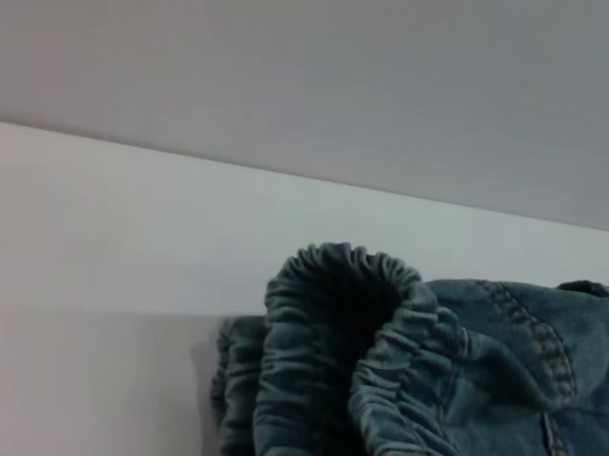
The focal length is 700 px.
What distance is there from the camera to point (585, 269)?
417 millimetres

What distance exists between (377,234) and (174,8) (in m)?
0.148

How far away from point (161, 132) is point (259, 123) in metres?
0.049

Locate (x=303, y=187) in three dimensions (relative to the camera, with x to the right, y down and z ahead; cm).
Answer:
(-0.1, -2.2, 37.2)

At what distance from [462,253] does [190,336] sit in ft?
0.573

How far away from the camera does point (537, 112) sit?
0.394m

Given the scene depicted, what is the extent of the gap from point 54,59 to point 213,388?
159 millimetres

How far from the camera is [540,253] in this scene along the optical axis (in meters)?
0.412

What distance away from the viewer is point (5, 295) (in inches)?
9.72

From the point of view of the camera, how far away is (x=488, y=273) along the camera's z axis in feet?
1.229

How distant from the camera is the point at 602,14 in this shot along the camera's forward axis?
362mm

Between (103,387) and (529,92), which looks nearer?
(103,387)

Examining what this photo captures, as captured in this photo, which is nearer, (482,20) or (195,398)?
(195,398)

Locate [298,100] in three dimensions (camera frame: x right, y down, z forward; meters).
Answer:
(-0.003, -0.063, 0.347)

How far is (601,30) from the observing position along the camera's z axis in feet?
1.209

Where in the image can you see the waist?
(337, 382)

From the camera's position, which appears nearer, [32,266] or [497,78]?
[32,266]

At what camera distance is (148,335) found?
0.257m
